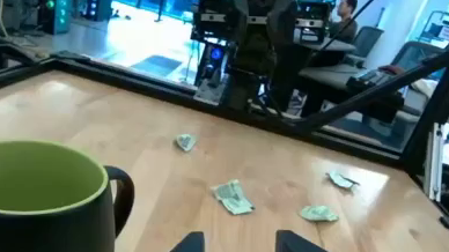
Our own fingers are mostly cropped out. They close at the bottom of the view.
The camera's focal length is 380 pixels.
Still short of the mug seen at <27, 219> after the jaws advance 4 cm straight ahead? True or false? True.
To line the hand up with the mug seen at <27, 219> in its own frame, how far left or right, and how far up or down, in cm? Go 9.0 cm to the left and 2.0 cm down.
